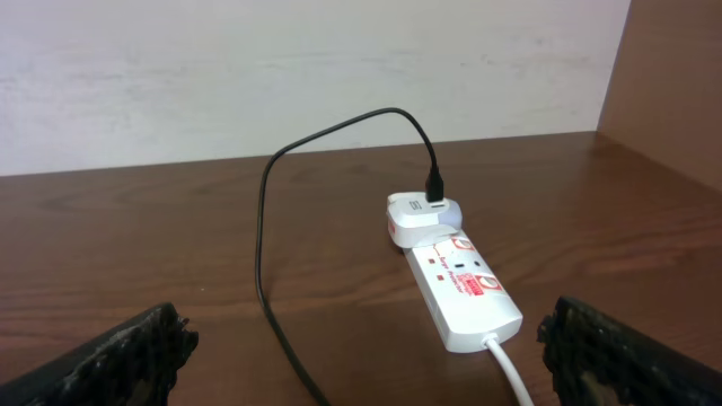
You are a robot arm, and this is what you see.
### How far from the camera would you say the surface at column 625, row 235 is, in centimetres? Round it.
40 cm

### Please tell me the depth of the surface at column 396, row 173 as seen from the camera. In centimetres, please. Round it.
54 cm

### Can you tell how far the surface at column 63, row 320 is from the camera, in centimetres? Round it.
31 cm

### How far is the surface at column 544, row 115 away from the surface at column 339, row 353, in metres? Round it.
0.58 m

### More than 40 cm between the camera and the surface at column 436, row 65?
yep

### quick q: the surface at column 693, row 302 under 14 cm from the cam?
nope

